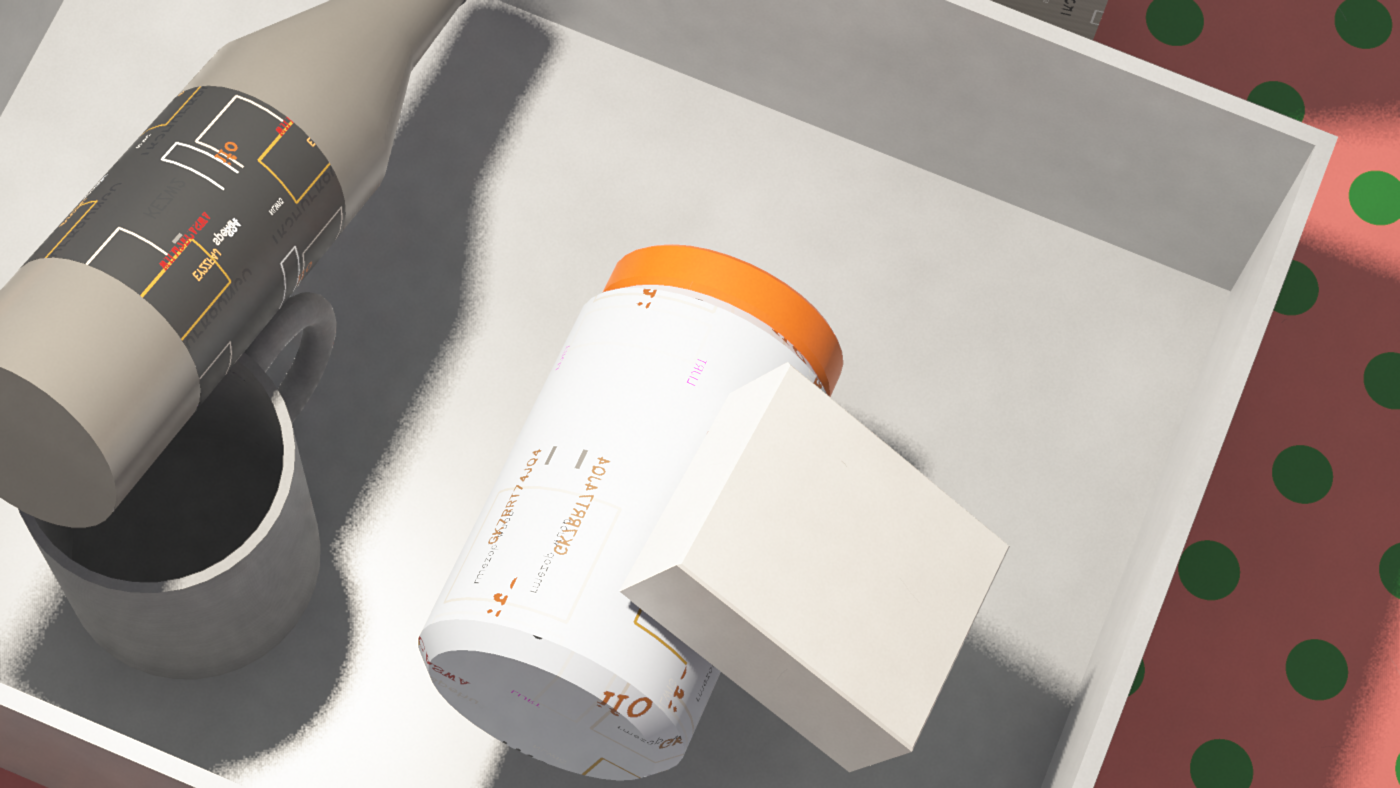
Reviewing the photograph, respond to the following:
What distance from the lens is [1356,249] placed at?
0.998 m

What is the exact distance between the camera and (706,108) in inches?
39.42

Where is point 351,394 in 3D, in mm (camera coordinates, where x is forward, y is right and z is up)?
(963, -110, 0)

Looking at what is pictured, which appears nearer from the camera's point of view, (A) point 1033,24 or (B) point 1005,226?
(A) point 1033,24

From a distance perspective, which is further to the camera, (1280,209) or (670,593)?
(1280,209)

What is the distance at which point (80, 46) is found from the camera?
0.999 meters

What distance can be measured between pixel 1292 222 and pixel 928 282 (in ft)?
0.492

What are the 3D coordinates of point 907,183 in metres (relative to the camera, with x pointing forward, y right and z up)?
(0.996, 0.068, 0.069)

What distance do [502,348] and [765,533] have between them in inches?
7.49

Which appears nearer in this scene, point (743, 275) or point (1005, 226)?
point (743, 275)

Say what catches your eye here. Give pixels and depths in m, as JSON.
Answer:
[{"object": "box", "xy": [817, 570], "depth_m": 0.811}, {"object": "jar", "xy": [595, 509], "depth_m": 0.830}]

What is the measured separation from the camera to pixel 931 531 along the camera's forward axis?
2.739 feet

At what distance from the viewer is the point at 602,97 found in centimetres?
100.1

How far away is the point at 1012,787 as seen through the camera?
0.931m

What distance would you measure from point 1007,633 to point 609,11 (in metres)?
0.237

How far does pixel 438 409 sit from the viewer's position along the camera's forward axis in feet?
3.159

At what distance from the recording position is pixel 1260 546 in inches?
37.93

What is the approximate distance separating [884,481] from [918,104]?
170mm
